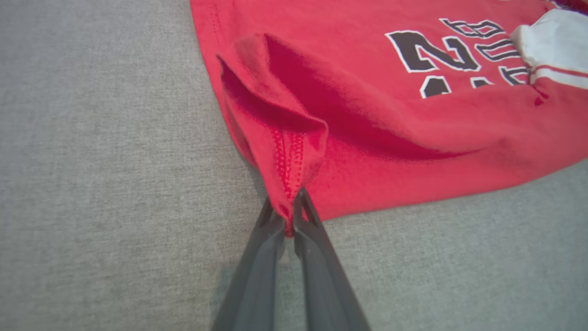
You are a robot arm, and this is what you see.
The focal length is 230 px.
From the lens, pixel 496,305 is about 0.12 meters away.
From the lens, pixel 424,51 is about 0.17 meters away.
From the lens, pixel 458,224 is about 0.13 meters away.
